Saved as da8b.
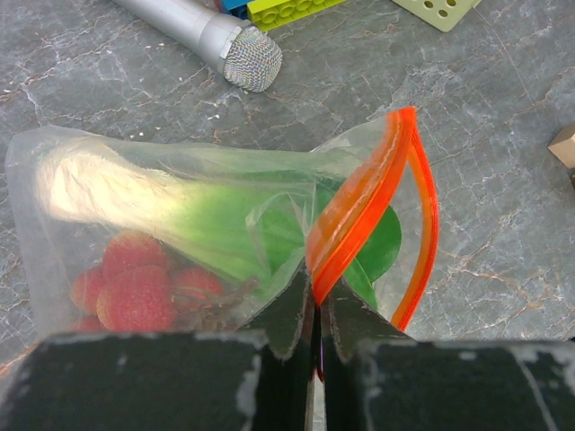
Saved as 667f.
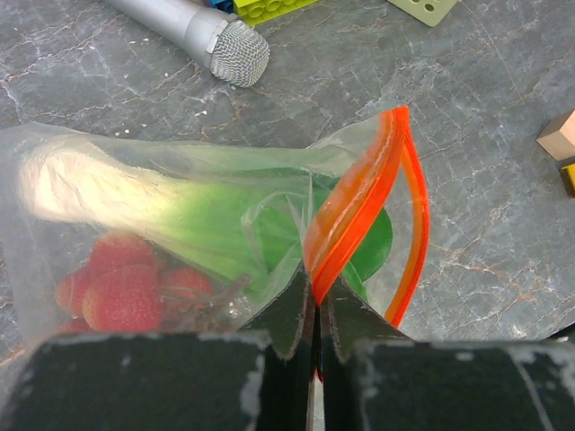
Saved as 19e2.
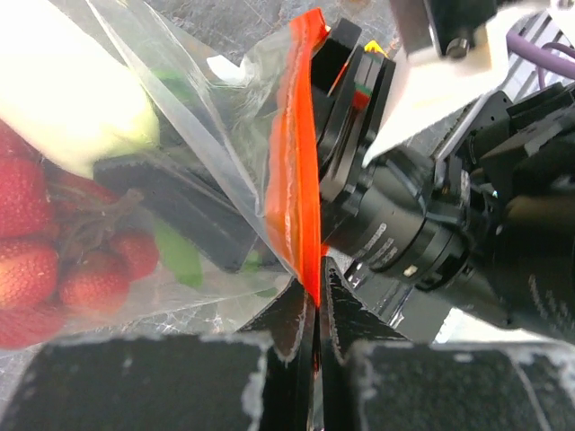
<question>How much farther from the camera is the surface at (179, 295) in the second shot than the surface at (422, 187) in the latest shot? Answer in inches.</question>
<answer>5</answer>
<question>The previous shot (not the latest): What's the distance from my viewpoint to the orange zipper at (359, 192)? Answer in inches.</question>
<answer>5</answer>
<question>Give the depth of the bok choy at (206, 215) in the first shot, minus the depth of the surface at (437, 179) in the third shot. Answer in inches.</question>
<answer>5</answer>
